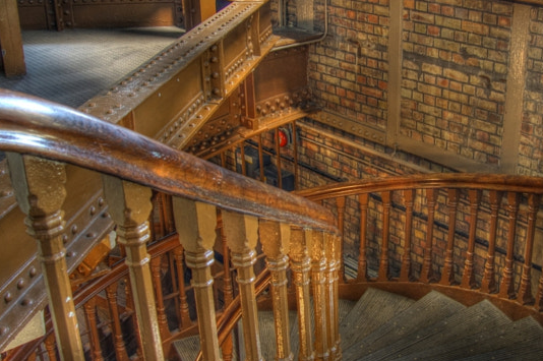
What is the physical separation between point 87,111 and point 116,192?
6.83ft

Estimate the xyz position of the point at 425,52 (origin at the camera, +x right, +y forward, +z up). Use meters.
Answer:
(1.51, 6.40, 1.26)

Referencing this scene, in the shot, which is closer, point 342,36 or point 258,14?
point 258,14

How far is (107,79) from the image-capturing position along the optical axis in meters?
4.86

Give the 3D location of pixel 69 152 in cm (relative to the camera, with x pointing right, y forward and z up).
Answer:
(-36, 130, 5)

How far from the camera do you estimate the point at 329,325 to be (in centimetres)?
265

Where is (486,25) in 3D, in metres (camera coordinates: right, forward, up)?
(1.93, 5.76, 1.39)

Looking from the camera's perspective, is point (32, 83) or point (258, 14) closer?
point (32, 83)

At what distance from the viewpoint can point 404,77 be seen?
22.0 ft

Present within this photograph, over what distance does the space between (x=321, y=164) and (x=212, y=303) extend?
255 inches

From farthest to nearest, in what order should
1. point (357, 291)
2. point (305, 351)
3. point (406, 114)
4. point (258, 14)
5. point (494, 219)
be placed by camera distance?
point (406, 114)
point (258, 14)
point (357, 291)
point (494, 219)
point (305, 351)

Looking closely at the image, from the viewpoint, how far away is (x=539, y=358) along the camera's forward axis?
11.0 ft

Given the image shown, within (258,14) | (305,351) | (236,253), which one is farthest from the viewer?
(258,14)

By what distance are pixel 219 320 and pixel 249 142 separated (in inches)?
216

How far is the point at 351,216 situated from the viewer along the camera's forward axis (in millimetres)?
7953

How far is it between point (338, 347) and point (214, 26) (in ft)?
9.21

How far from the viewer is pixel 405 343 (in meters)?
3.70

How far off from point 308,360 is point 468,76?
4303mm

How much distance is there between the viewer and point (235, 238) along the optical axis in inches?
72.8

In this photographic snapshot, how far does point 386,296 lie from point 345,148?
11.5 ft

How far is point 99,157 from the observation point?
1353mm

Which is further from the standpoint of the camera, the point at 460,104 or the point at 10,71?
the point at 460,104

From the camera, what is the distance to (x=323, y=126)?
794cm
